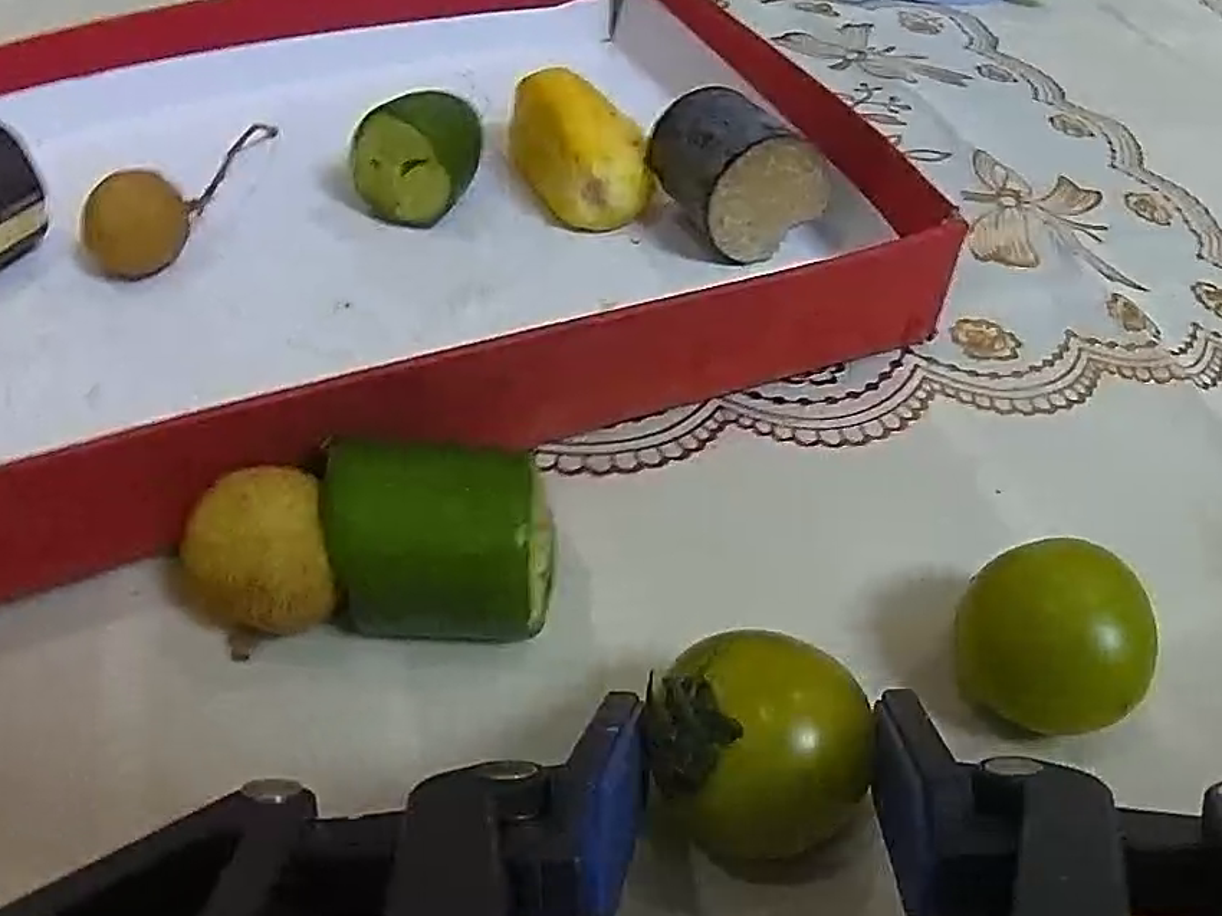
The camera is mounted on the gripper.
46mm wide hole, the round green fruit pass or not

Yes.

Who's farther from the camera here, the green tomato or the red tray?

red tray

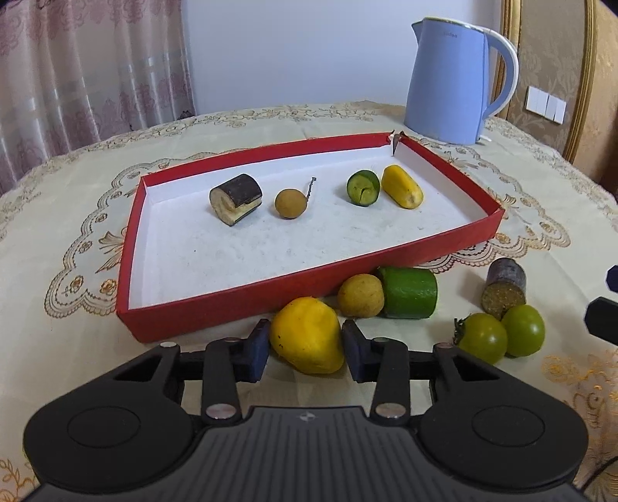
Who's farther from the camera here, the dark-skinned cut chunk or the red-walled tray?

dark-skinned cut chunk

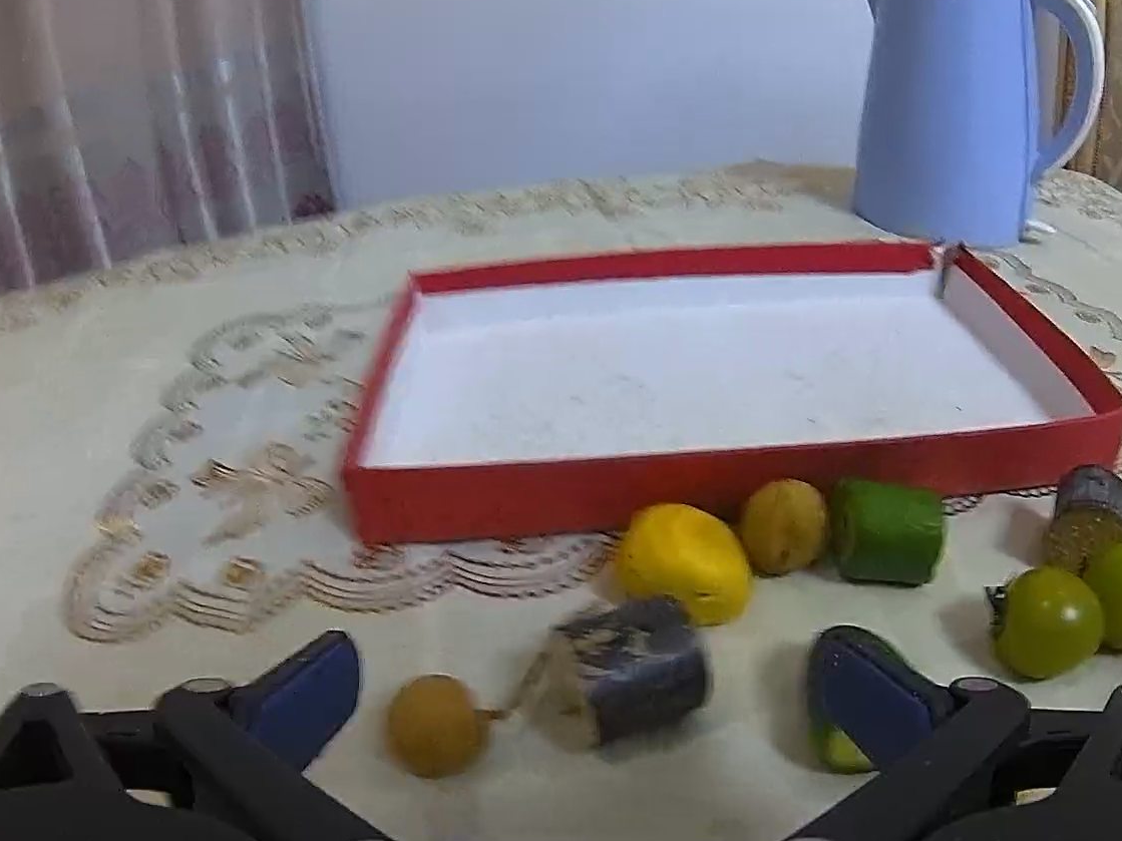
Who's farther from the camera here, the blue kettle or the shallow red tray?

blue kettle

